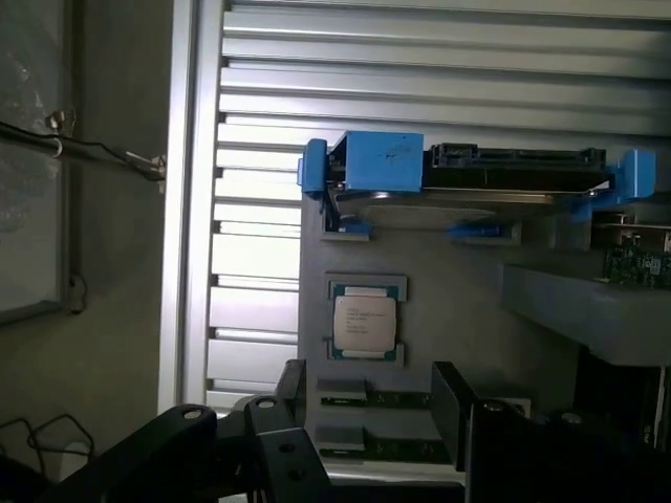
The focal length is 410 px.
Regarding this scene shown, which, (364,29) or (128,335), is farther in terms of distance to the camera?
(128,335)

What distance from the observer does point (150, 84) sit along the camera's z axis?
107.8cm

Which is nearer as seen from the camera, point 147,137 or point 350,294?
point 350,294

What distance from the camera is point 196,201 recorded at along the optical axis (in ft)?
1.00

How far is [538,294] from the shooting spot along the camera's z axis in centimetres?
23.0

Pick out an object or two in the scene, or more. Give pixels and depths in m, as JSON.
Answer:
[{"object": "hard drive", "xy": [472, 178], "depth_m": 0.143}, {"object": "cpu", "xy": [364, 320], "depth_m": 0.282}]

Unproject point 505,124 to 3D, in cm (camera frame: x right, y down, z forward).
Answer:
(12.2, -9.5, 29.3)

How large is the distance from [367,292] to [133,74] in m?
1.09

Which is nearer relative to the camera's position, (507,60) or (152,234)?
(507,60)

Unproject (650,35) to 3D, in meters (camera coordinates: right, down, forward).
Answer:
(0.221, -0.155, 0.286)

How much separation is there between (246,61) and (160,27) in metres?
0.98

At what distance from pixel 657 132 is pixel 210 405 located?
0.38 meters

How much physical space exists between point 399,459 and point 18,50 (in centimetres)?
120.5

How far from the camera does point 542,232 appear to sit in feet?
0.94

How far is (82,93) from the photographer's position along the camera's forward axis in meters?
1.09

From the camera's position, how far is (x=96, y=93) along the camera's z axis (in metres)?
1.09

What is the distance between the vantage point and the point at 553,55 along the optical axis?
0.29 metres

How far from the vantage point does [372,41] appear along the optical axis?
293 mm
